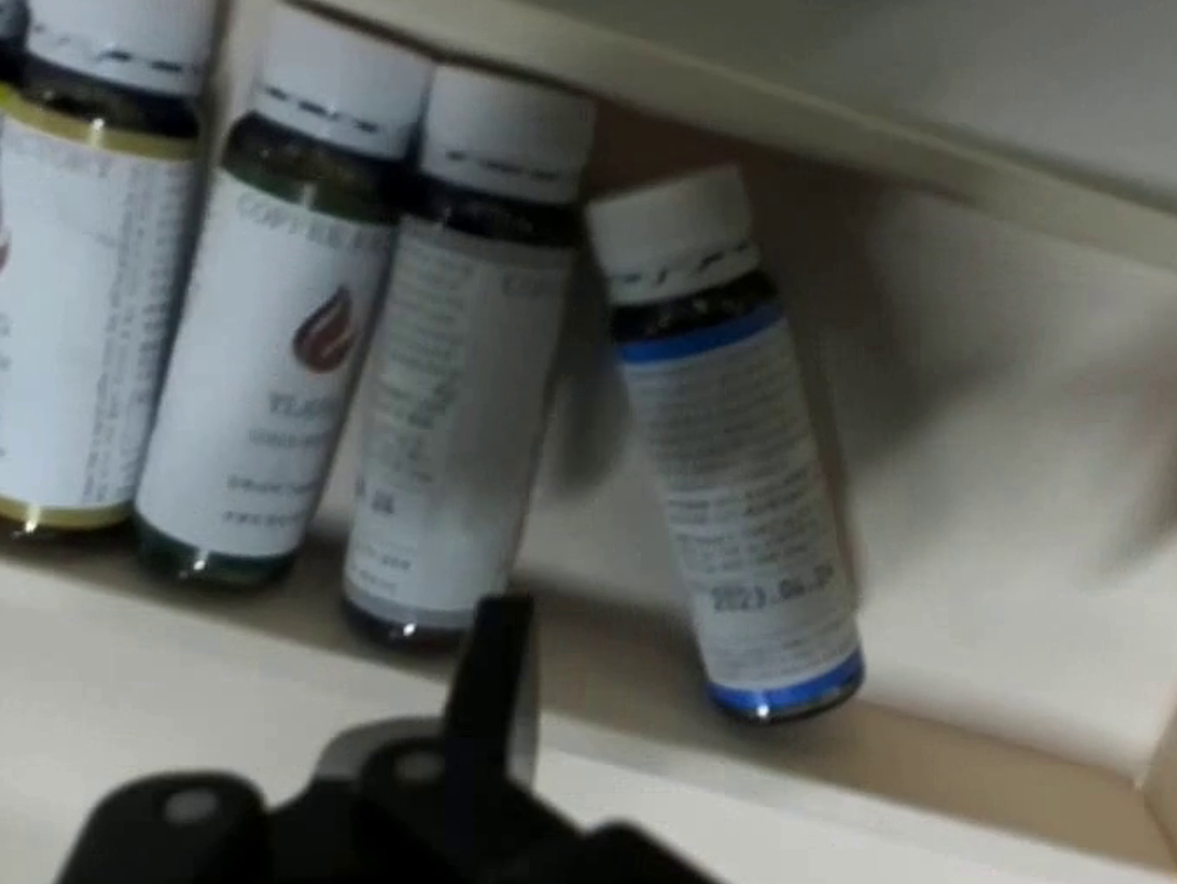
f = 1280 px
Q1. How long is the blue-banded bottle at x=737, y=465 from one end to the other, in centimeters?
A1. 7.6 centimeters

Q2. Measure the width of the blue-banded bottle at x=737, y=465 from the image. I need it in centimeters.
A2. 2.5 centimeters

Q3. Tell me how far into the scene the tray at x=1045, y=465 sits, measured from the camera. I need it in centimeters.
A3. 19.4 centimeters

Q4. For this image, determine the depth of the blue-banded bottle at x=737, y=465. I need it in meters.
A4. 0.172 meters

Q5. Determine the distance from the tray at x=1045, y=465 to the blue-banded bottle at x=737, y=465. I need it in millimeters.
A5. 53 millimeters

